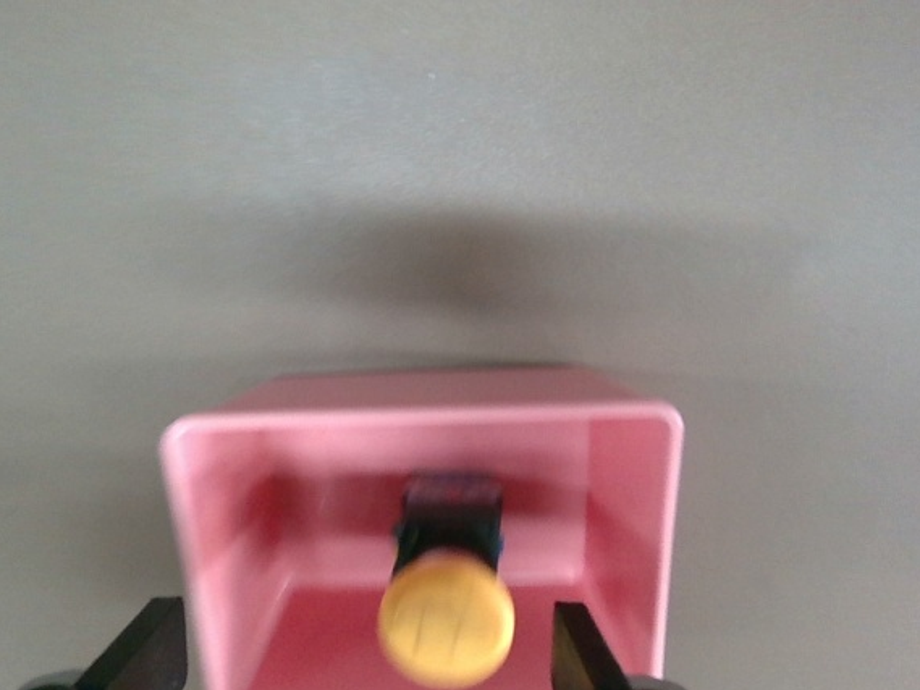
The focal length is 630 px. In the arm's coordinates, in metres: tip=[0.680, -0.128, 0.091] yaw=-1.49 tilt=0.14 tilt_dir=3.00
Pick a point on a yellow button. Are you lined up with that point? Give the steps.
Yellow button: at (447, 618)
Where the gripper would land: (391, 503)
Offset right in the picture ≈ 0.019 m
Offset up in the picture ≈ -0.009 m
Picture right, in the arm's axes = (cos(yaw), sin(yaw)) = (cos(-1.49), sin(-1.49)) = (0.081, -0.997)
Picture up, in the arm's axes = (-sin(yaw), cos(yaw)) = (0.997, 0.081)
Move = offset right × picture right + offset up × picture up = 0.019 × (0.081, -0.997) + (-0.009) × (0.997, 0.081) = (-0.007, -0.020) m
New position = tip + move = (0.680, -0.128) + (-0.007, -0.020) = (0.673, -0.148) m
Distance to move = √((-0.007)² + (-0.020)²) = 0.021 m
Lined up (within 0.02 m)? 0.021 ≥ 0.02, so no
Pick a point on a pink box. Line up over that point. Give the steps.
Pink box: at (285, 477)
Where the gripper would land: (391, 503)
Offset right in the picture ≈ -0.044 m
Offset up in the picture ≈ 0.002 m
Picture right, in the arm's axes = (cos(yaw), sin(yaw)) = (cos(-1.49), sin(-1.49)) = (0.081, -0.997)
Picture up, in the arm's axes = (-sin(yaw), cos(yaw)) = (0.997, 0.081)
Move = offset right × picture right + offset up × picture up = -0.044 × (0.081, -0.997) + 0.002 × (0.997, 0.081) = (-0.002, 0.044) m
New position = tip + move = (0.680, -0.128) + (-0.002, 0.044) = (0.678, -0.084) m
Distance to move = √((-0.002)² + 0.044²) = 0.044 m
Lined up before the move (within 0.02 m)? 0.044 ≥ 0.02, so no
